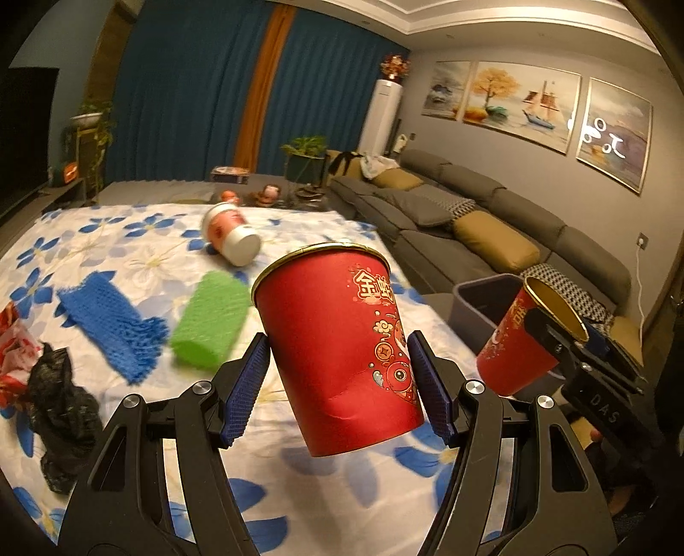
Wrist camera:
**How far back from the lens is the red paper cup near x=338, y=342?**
Close to 0.09 m.

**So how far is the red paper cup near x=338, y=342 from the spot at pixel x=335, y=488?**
Estimated: 0.13 m.

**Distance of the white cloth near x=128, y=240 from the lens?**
0.31 m from the camera.

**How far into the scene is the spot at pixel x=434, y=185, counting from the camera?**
About 2.30 m from the camera.

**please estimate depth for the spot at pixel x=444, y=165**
It's 2.22 m away.

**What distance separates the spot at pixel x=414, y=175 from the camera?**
Its depth is about 2.35 m.

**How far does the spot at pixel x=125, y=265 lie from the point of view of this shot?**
It's 0.27 m away.

